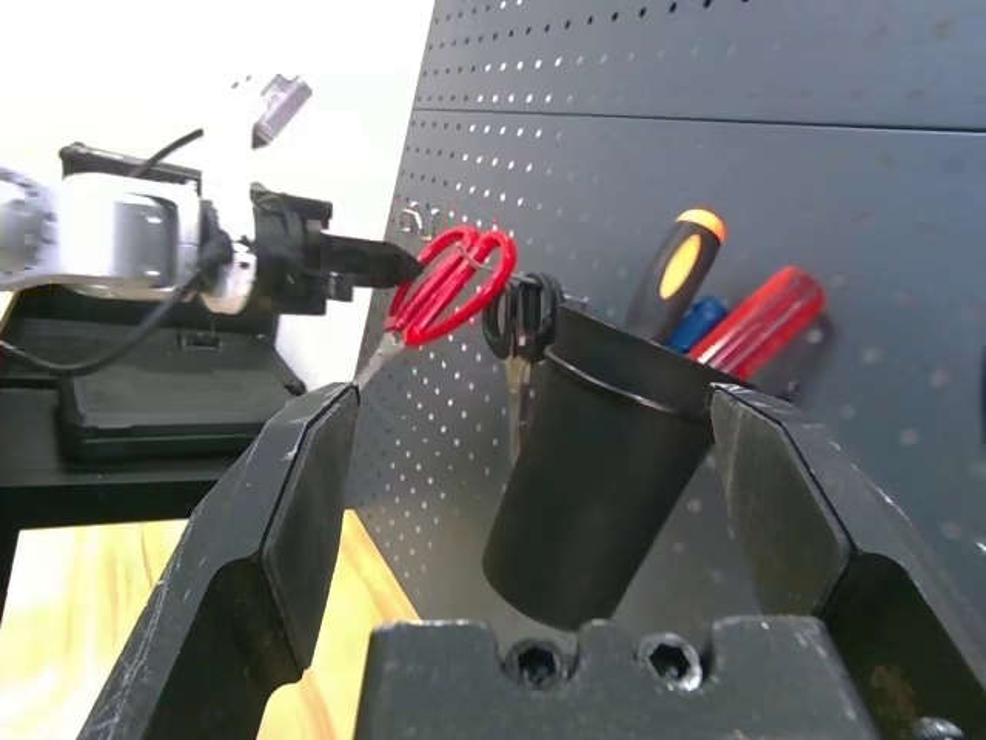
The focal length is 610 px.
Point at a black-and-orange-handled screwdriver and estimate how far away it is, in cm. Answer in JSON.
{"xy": [675, 273], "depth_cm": 26.1}
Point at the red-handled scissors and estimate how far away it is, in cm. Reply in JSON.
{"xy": [412, 324], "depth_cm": 36.5}
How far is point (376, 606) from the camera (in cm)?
51.3
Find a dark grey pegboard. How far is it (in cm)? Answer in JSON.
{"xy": [874, 208], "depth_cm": 24.6}
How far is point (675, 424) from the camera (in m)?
0.226
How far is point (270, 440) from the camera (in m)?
0.100
